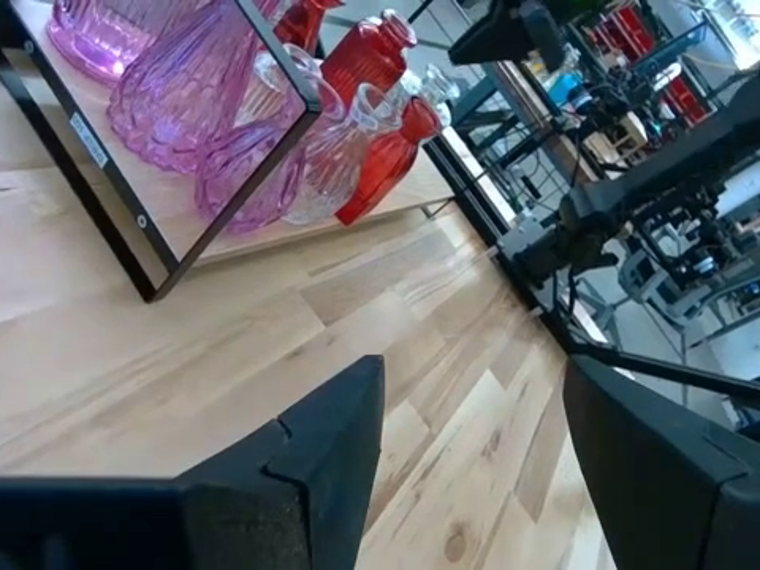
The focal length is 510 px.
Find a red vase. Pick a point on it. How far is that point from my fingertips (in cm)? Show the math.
Where the fingertips would meet: pixel (482, 379), depth ≈ 11.0 cm
Red vase: pixel (388, 163), depth ≈ 40.6 cm
Forward = object depth - fingertip depth = 40.6 - 11.0 = 29.6 cm
Right of the fingertips ≈ -4.7 cm
Down from the fingertips ≈ -11.8 cm
Distance = sqrt(forward^2 + right^2 + down^2) = sqrt(29.6^2 + (-4.7)^2 + (-11.8)^2) = 32.2 cm
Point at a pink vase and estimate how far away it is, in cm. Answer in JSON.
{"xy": [181, 89], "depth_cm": 29.8}
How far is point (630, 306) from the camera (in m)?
3.911
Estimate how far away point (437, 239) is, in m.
0.648
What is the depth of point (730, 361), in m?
5.106
